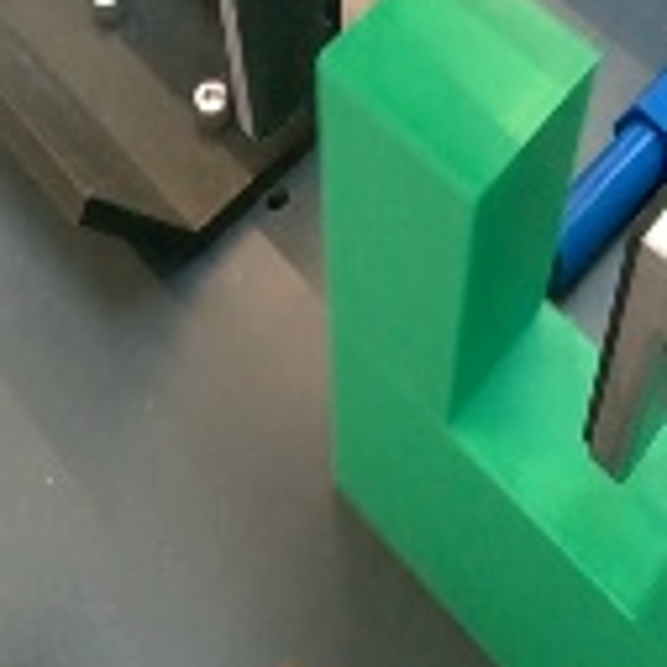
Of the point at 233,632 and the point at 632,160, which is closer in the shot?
the point at 233,632

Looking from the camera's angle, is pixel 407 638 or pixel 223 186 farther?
pixel 223 186

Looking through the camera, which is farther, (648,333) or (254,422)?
(254,422)

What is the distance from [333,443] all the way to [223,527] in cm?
3.2

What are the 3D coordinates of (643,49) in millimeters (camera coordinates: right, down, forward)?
(102, -70, 268)

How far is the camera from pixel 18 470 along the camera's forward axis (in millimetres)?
206

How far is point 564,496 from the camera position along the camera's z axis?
141 mm

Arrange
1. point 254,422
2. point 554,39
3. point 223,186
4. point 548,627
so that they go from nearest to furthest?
point 554,39 < point 548,627 < point 254,422 < point 223,186

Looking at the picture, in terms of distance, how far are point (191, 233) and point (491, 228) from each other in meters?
0.12

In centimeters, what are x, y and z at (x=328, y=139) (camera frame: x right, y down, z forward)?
(-0.1, -2.3, 13.3)

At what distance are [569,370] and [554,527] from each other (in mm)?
23

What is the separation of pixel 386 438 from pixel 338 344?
0.059ft

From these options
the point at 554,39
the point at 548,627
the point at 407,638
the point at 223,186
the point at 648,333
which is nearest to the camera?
the point at 648,333

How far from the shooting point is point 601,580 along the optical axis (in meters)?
0.14

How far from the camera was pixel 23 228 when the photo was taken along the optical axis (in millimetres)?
241

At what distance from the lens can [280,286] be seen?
0.23 m

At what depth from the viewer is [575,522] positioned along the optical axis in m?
0.14

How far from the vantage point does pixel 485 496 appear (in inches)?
5.79

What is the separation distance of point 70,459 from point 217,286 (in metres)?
0.05

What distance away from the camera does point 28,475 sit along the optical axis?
0.674 feet

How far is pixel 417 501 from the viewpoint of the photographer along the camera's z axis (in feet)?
0.56

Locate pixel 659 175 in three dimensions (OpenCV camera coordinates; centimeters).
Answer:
(9.3, -3.4, 23.0)

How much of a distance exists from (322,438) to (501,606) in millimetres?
61
